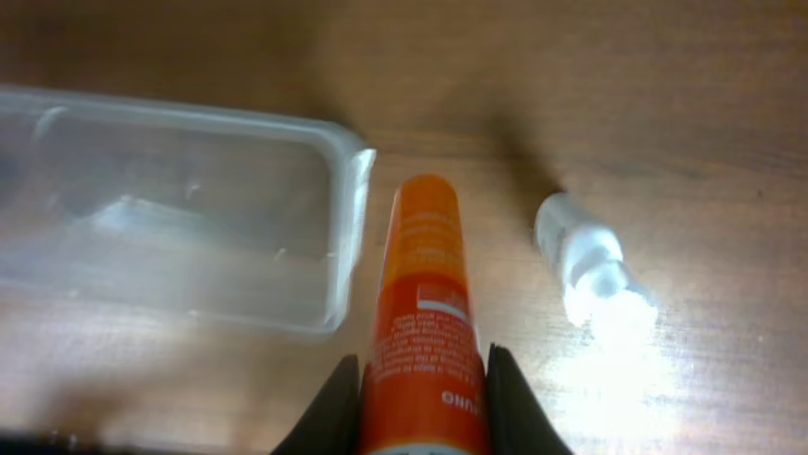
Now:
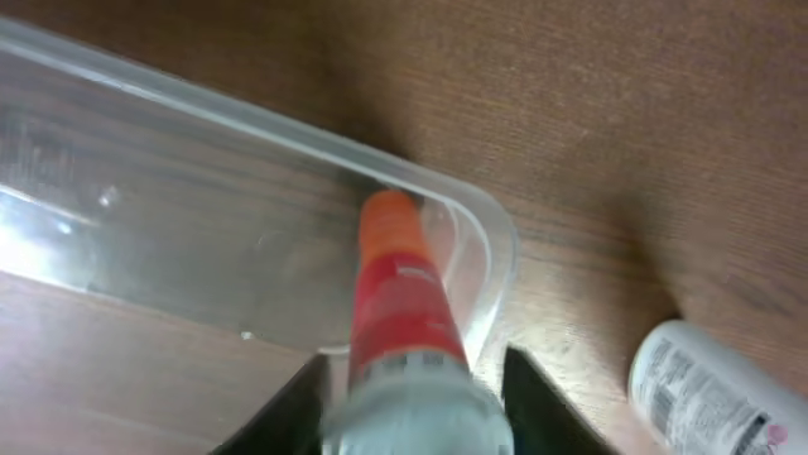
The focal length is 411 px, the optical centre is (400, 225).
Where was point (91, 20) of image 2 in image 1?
[165, 88]
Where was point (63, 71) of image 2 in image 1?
[157, 119]
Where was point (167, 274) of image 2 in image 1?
[230, 224]
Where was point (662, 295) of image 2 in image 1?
[543, 178]
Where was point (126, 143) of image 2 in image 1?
[195, 151]
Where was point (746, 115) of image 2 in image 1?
[565, 41]
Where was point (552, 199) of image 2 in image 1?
[445, 128]
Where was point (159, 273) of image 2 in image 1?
[226, 224]
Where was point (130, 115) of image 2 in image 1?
[194, 135]
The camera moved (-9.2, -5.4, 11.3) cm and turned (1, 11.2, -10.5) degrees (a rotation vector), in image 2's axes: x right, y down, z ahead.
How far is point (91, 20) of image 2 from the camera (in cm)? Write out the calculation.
In image 1: (165, 88)
Lens distortion: small
Without the rotation = (165, 88) rotated by (-1, -11.2, 10.5) degrees = (81, 24)
Parallax in x = 81 - 91 = -10 px
Pixels from centre = 81 - 400 = -319 px
Depth = (focal length * move right - pixels from centre * move ahead) / parallax = (411 * (-9.2) - (-319) * 11.3) / (-10) = (-3781.2 - (-3604.7)) / (-10) = -176.5 / (-10) = 17.6 cm
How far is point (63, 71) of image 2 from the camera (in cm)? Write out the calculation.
In image 1: (157, 119)
Lens distortion: small
Without the rotation = (157, 119) rotated by (-1, -11.2, 10.5) degrees = (63, 55)
Parallax in y = 55 - 71 = -16 px
Pixels from centre = 55 - 225 = -170 px
Depth = (focal length * move down - pixels from centre * move ahead) / parallax = (411 * (-5.4) - (-170) * 11.3) / (-16) = (-2219.4 - (-1921)) / (-16) = -298.4 / (-16) = 18.6 cm
